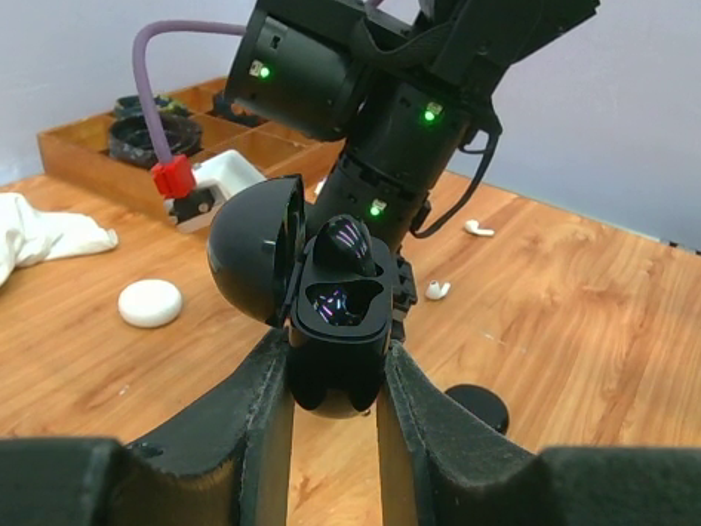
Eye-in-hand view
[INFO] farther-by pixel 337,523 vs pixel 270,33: 6 centimetres
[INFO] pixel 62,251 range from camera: 52 centimetres
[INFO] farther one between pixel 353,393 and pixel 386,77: pixel 386,77
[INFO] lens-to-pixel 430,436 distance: 8 centimetres
